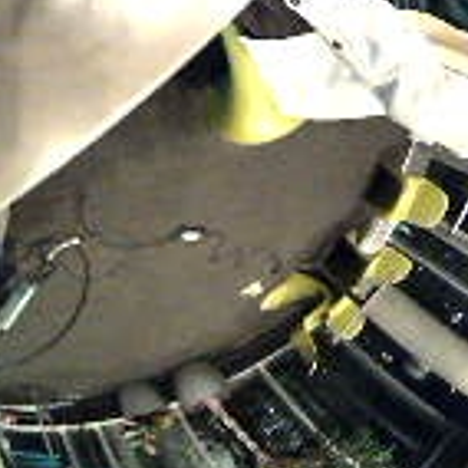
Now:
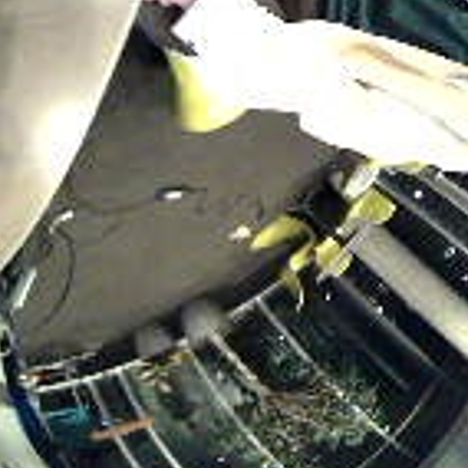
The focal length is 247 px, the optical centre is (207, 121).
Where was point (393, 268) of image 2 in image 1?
[409, 327]
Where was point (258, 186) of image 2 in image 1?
[276, 238]
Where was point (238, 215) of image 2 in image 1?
[253, 269]
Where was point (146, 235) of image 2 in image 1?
[154, 280]
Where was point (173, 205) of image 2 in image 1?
[188, 248]
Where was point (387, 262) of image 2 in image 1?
[402, 321]
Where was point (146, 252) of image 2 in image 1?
[151, 300]
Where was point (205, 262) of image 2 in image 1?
[212, 319]
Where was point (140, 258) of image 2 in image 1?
[143, 306]
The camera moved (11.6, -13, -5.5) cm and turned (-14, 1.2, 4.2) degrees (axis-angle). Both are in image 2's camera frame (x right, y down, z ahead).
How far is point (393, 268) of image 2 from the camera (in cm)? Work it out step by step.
Match in image 1: (409, 327)
Lens distortion: too large to triangulate
Estimated depth ≈ 243.7 cm
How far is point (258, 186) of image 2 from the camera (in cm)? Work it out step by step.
Match in image 1: (276, 238)
Lens distortion: too large to triangulate
Estimated depth ≈ 185.7 cm
